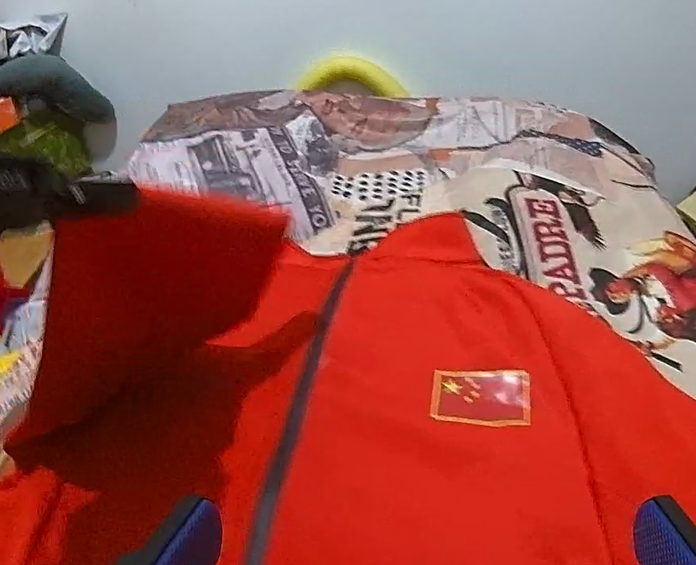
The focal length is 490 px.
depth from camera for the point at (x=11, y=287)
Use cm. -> 61.7
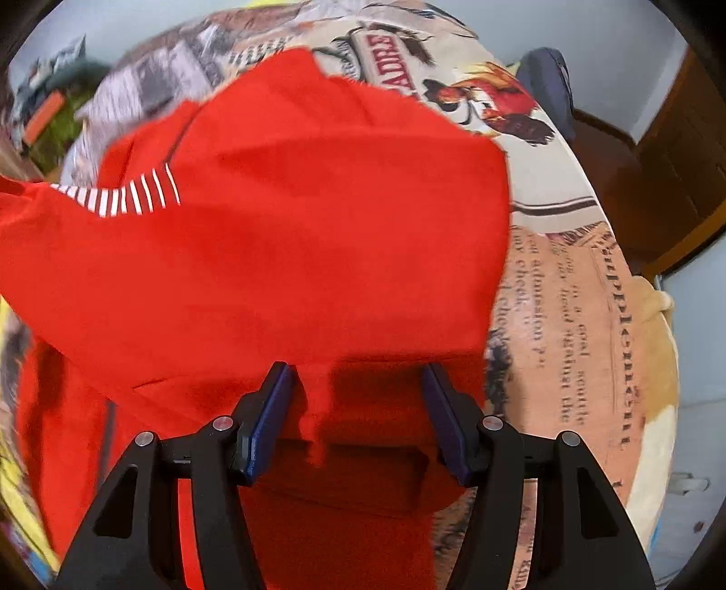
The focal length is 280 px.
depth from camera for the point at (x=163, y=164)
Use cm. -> 16.7
